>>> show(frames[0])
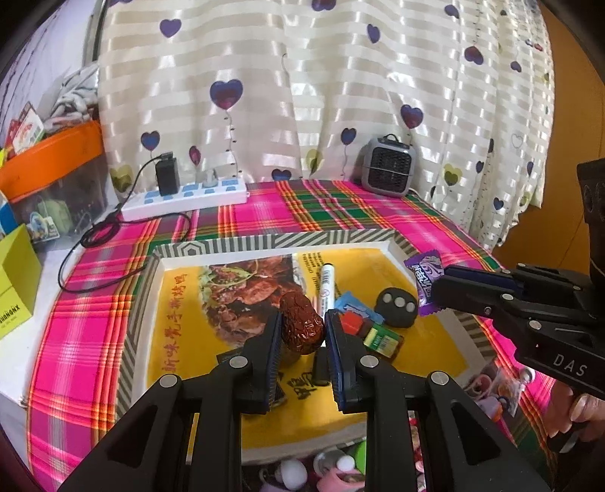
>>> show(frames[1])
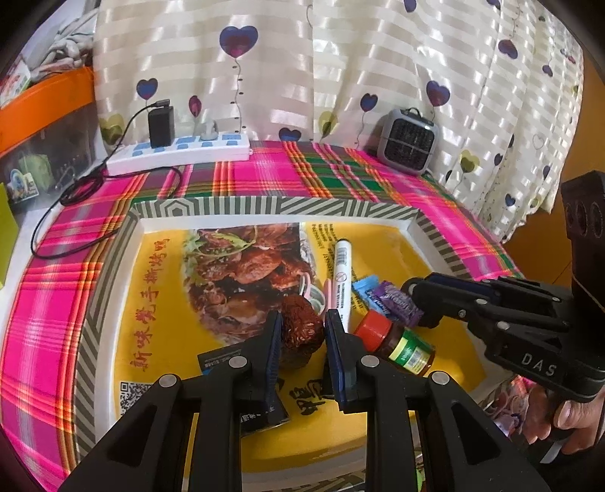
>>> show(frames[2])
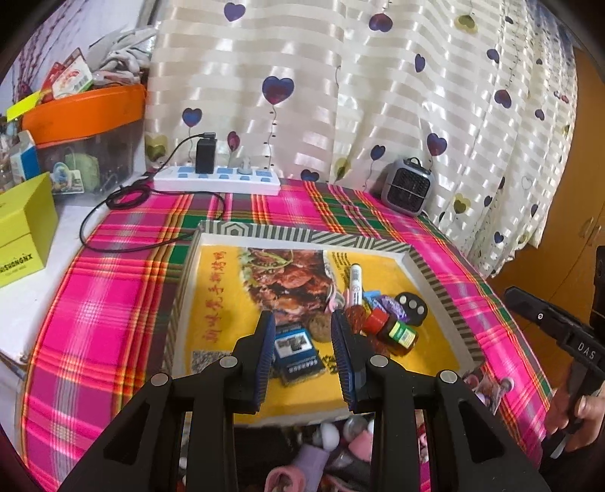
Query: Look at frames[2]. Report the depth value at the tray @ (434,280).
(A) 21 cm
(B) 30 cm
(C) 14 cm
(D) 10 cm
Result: (B)
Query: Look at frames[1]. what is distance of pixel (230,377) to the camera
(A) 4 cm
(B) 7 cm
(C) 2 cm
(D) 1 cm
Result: (B)
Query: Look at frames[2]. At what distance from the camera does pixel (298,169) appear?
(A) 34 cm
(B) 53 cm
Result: (B)
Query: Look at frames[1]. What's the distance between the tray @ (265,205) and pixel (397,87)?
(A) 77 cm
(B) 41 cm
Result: (B)
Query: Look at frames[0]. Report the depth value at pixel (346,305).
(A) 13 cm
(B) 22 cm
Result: (B)
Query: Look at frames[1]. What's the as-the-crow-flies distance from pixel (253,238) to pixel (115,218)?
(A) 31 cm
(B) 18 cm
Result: (B)
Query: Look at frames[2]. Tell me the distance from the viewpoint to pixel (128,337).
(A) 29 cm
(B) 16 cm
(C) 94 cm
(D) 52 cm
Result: (B)
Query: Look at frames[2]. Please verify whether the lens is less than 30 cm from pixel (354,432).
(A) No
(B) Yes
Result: (B)
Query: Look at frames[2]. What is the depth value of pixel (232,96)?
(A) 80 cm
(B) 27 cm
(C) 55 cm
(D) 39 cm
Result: (D)
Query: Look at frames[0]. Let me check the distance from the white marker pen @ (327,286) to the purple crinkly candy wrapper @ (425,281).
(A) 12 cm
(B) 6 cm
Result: (A)
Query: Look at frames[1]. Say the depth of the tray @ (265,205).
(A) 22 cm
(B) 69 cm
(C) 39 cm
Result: (A)
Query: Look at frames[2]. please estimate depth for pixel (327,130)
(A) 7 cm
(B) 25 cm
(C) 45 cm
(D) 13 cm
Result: (C)
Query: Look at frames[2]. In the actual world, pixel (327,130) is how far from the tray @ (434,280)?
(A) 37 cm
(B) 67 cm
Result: (A)
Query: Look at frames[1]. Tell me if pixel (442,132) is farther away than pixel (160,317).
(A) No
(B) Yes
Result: (B)
